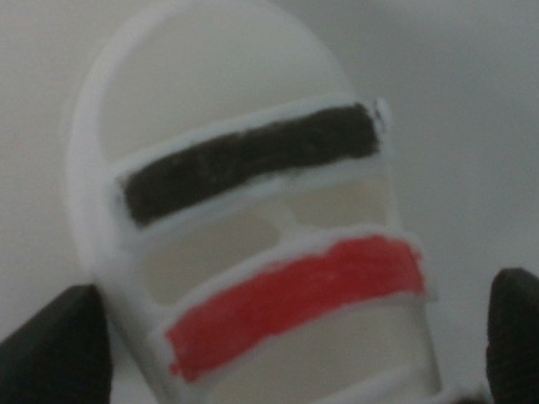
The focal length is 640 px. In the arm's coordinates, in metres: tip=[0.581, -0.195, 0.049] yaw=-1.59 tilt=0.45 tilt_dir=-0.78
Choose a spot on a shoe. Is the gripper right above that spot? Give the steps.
Shoe: at (253, 234)
Going straight down, the gripper lands at: (308, 320)
Gap right in the image ≈ -0.013 m
Gap up in the image ≈ 0.020 m
Image right, in the arm's axes = (cos(yaw), sin(yaw)) = (cos(-1.59), sin(-1.59)) = (-0.019, -1.000)
Image up, in the arm's axes = (-sin(yaw), cos(yaw)) = (1.000, -0.019)
Move = gap right * image right + gap up * image up = -0.013 * (-0.019, -1.000) + 0.020 * (1.000, -0.019) = (0.020, 0.013) m
Goal = tip + move = (0.581, -0.195) + (0.020, 0.013) = (0.601, -0.182) m
Length of the move = sqrt(0.020^2 + 0.013^2) = 0.024 m
Lined up (within 0.02 m)? 0.024 >= 0.02, so no
